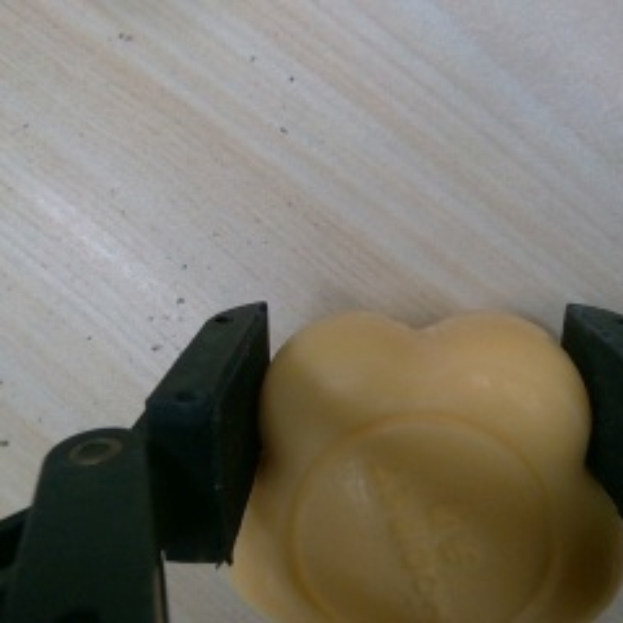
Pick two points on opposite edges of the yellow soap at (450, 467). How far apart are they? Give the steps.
True span ≈ 4.6 cm
Endpoints: (260, 467), (585, 467)
Span in pixels = 585 − 260 = 325 px
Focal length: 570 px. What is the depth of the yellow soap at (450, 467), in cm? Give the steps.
Depth = focal length × true span ÷ span in pixels = 570 × 4.6 ÷ 325 = 8.1 cm
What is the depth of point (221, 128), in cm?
11.9
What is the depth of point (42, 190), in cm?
12.5
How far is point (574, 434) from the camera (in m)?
0.08
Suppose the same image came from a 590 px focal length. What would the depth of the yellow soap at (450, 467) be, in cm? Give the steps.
Depth = focal length × true span ÷ span in pixels = 590 × 4.6 ÷ 325 = 8.4 cm
